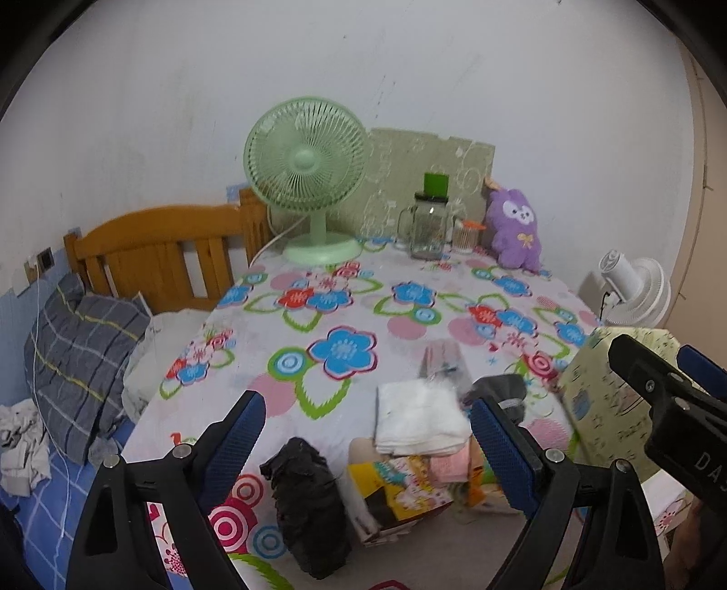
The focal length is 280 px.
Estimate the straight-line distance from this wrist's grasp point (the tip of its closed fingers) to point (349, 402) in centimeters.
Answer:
14.7

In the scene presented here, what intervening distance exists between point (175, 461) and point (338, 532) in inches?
5.10

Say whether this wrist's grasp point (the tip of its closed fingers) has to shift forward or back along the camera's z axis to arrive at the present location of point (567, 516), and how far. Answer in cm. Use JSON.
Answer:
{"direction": "back", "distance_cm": 9.1}

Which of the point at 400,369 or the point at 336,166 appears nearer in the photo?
the point at 400,369

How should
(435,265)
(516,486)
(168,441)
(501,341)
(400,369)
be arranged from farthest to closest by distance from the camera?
(435,265), (501,341), (400,369), (168,441), (516,486)

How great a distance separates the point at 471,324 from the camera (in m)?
0.386

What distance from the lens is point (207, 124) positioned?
1.645ft

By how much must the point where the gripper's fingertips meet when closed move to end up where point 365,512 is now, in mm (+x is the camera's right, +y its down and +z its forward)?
(0, 79, 4)

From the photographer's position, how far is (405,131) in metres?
0.549

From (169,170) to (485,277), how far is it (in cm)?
85.6

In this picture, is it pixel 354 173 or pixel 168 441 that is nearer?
pixel 168 441

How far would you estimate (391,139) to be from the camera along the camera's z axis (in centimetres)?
56.1

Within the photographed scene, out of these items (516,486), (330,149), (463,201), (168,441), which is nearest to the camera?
(516,486)

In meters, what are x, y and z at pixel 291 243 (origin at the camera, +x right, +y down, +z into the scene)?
(-0.167, -0.164, 0.591)

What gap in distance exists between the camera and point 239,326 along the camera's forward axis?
363 mm

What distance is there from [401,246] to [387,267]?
0.140 metres

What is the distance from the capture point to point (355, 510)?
138 mm

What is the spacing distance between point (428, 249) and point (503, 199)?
0.823 feet

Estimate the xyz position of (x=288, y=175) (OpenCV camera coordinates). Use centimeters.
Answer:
(-12.7, -23.1, 40.2)

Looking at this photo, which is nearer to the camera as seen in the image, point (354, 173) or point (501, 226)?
point (354, 173)

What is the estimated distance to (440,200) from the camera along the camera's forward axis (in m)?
0.514

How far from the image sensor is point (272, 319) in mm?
382

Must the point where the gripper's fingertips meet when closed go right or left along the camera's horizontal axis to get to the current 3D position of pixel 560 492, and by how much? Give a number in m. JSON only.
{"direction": "right", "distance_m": 0.050}

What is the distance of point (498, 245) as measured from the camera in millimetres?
583

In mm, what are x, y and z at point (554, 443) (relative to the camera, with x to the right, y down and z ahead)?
(189, 127, 213)

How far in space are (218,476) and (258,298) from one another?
0.392m

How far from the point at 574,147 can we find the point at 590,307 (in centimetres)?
58.9
